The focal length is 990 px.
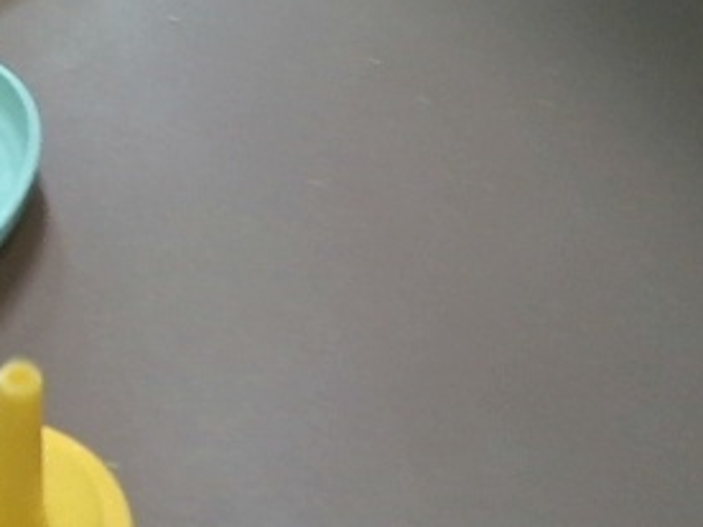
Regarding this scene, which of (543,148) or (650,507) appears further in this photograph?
(543,148)

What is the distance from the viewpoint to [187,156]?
416mm

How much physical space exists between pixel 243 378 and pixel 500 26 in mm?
239

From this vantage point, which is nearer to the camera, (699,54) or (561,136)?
(561,136)

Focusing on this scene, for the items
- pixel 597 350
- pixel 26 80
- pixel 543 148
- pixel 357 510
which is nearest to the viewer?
pixel 357 510

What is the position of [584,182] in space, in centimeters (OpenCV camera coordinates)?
(8.9, -3.1, 40.6)

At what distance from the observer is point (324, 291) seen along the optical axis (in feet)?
1.188

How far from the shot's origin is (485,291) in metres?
0.363

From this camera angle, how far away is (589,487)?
306 mm

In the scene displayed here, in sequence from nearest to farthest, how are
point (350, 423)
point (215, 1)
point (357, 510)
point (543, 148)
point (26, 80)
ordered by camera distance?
point (357, 510), point (350, 423), point (543, 148), point (26, 80), point (215, 1)

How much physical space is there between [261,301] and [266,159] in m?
0.083

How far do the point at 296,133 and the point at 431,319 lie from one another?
118 millimetres

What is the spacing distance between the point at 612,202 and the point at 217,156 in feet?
0.516

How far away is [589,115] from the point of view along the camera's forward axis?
437mm

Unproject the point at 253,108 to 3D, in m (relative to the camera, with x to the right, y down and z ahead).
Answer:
(-0.044, -0.069, 0.441)

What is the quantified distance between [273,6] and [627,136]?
185 mm

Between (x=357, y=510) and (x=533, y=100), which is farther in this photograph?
(x=533, y=100)

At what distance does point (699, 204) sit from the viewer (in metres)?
0.396

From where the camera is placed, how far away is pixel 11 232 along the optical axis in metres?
0.383

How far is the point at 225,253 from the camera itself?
0.376m

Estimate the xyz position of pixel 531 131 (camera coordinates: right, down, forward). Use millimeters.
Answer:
(73, -55, 428)

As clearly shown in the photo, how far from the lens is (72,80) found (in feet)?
1.501
